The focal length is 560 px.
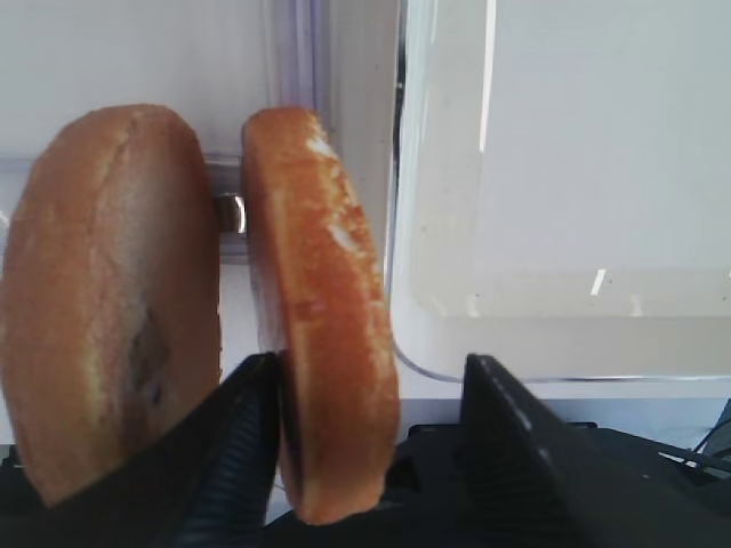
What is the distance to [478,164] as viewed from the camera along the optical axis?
7.09 inches

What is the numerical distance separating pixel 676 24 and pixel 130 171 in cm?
15.1

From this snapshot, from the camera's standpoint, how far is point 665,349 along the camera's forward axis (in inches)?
8.06

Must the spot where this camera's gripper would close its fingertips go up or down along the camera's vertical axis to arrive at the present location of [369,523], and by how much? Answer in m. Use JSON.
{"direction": "down", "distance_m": 0.156}

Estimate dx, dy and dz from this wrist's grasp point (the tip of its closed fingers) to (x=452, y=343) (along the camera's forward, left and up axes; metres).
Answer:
(0.081, -0.030, -0.006)

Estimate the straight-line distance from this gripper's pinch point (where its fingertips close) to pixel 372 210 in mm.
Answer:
76

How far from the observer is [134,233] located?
10.8 centimetres

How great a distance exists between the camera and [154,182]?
12.0 cm

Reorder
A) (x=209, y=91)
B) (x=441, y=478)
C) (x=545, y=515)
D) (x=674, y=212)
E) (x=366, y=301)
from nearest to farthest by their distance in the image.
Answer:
1. (x=545, y=515)
2. (x=366, y=301)
3. (x=209, y=91)
4. (x=674, y=212)
5. (x=441, y=478)

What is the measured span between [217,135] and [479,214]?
0.290 feet

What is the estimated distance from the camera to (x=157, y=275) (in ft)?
0.39

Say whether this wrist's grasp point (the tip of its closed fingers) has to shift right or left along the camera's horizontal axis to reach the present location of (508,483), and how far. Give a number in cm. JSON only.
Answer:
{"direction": "right", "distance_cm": 2.1}

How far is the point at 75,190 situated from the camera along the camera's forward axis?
96 mm

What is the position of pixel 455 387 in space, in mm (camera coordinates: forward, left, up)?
(232, -37, -57)

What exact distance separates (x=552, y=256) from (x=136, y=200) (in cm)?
14.3

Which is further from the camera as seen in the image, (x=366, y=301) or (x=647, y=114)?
(x=647, y=114)

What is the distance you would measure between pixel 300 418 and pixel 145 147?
63mm

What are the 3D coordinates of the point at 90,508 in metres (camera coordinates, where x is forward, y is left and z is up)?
(0.065, 0.032, -0.030)

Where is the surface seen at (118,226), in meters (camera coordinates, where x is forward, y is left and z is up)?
(0.101, 0.045, 0.004)

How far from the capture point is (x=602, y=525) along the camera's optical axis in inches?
2.40

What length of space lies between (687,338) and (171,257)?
18.4cm

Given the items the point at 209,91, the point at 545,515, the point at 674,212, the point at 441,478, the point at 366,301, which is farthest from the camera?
the point at 441,478

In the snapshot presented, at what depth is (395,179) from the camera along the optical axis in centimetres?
17.8

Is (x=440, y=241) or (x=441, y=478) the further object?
(x=441, y=478)

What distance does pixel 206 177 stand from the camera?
0.16m

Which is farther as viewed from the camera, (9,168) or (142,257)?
(9,168)

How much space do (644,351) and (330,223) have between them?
156 mm
